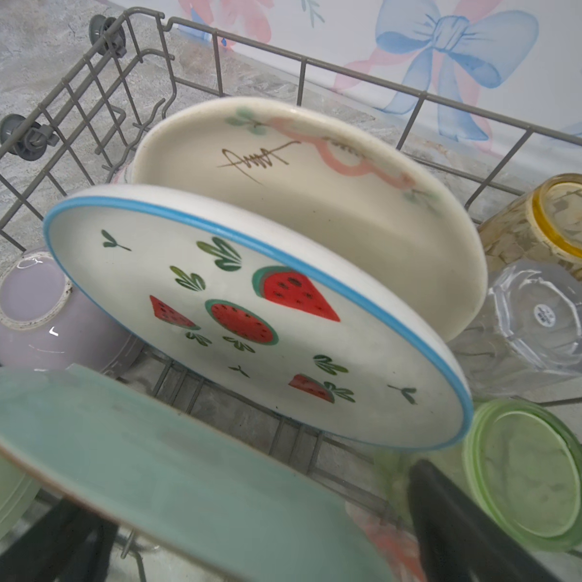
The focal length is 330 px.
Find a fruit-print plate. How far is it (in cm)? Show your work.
Location: (228, 289)
Opposite edges: (53, 208), (472, 413)
Apparent size = sqrt((472 - 53)^2 + (413 - 208)^2) = 466 px
Actual size ≈ 15.7 cm
Distance = focal length * actual size / apparent size = 330 * 15.7 / 466 = 11.1 cm
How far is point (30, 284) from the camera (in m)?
0.214
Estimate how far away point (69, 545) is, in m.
0.064
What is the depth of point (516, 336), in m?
0.183
